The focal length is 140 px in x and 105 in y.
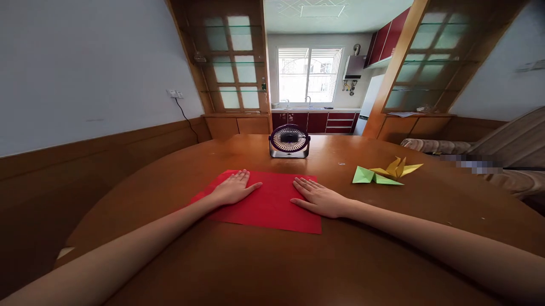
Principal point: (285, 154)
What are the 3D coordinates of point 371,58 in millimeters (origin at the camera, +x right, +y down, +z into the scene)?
(1716, -2535, 2696)

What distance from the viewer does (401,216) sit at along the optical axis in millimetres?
229

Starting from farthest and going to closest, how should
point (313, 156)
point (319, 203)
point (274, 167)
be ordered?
point (313, 156)
point (274, 167)
point (319, 203)

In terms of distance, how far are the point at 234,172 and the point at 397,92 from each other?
7.313 ft

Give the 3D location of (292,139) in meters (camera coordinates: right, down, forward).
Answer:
(0.028, -0.077, 0.547)

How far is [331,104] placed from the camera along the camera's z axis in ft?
11.138

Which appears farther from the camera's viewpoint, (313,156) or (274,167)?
(313,156)

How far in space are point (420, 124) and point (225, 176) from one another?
2423 millimetres

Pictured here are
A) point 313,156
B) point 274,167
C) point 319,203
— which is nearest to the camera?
point 319,203

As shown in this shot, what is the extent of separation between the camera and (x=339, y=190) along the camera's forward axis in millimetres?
366

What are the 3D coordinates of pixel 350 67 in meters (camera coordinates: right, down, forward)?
(1.442, -2.537, 2.976)

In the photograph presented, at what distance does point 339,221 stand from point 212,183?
13.71 inches

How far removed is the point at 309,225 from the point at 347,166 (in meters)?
0.317

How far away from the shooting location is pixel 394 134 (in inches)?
68.99

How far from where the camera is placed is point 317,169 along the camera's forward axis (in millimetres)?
476

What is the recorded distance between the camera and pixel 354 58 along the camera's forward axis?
2825 mm

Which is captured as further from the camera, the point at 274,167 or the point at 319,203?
the point at 274,167

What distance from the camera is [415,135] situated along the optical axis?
1.771 m

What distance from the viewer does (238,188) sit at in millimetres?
325

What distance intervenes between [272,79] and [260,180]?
9.024 feet

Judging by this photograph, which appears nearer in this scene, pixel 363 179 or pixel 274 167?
pixel 363 179

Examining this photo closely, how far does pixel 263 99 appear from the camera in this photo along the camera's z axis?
70.95 inches

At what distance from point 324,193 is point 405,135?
215.8cm
